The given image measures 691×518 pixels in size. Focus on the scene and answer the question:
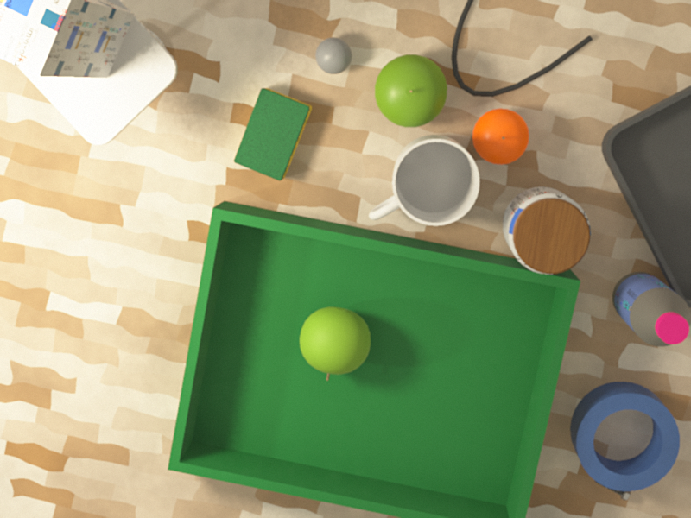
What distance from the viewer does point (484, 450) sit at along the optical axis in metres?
1.25

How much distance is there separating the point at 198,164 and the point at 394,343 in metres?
0.30

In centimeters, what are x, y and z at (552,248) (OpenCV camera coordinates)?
(21.4, -1.1, 111.3)

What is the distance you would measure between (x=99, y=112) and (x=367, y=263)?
0.35 meters

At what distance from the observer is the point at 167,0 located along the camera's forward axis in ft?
3.93

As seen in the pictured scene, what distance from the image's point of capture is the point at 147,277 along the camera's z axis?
4.096 feet

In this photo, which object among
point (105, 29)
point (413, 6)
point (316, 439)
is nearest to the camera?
point (105, 29)

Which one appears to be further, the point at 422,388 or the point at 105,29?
the point at 422,388

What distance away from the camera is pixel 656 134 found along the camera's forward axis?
118.6 cm

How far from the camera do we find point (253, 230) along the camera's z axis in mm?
1229

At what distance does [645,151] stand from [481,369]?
0.31 metres

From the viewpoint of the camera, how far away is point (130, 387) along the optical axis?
1.27m

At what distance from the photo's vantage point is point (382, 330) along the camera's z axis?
1.24m

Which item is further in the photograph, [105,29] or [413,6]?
[413,6]

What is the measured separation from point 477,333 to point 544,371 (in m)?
0.09

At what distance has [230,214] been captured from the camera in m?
1.16

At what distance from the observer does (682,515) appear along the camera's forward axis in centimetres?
125.6

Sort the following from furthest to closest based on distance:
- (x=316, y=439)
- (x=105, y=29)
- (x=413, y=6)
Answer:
(x=316, y=439)
(x=413, y=6)
(x=105, y=29)

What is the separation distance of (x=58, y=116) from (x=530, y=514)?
2.345 feet

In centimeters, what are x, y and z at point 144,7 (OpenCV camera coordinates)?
(-22.3, -28.0, 120.0)

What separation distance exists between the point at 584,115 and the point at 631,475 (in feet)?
1.32

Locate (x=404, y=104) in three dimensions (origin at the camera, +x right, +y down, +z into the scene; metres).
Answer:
(0.062, -0.162, 1.131)
